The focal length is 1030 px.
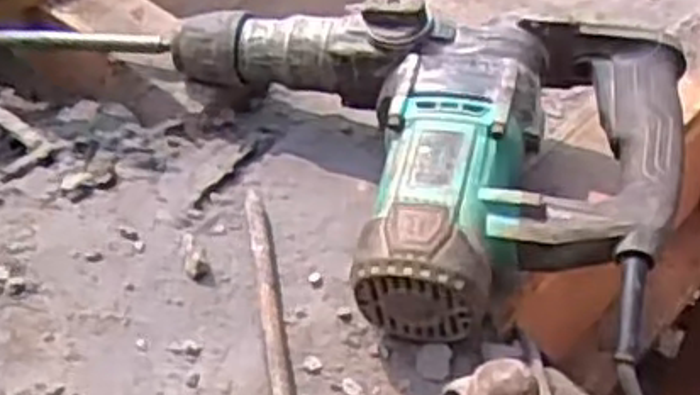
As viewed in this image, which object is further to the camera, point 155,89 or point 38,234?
point 155,89

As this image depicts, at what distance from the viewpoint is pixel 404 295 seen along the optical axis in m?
0.588

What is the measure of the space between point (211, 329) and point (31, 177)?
0.632 feet

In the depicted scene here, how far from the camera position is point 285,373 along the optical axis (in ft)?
1.989

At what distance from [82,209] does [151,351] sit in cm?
13.2

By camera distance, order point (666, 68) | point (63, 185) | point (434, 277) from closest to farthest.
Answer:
point (434, 277) < point (666, 68) < point (63, 185)

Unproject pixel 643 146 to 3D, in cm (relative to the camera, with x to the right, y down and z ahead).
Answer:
(18.0, -3.1, 62.3)

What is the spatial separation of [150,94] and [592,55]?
0.332 metres

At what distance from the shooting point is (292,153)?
29.47 inches

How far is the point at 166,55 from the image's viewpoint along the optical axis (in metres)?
0.770

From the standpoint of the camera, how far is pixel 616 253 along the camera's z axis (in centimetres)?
59.9

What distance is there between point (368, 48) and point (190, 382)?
0.249m

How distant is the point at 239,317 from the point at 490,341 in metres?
0.156

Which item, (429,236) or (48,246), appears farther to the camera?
(48,246)

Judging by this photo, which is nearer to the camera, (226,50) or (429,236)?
(429,236)

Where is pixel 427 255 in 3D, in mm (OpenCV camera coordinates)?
(44, 32, 573)

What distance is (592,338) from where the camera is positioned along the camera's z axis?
102.4 centimetres

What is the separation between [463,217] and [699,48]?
355 millimetres

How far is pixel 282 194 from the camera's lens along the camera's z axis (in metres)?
0.722

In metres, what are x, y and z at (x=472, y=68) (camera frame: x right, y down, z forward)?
(0.080, -0.084, 0.665)

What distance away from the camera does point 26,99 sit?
3.024 feet

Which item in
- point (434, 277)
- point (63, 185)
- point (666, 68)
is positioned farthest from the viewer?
point (63, 185)

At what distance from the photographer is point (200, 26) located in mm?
740
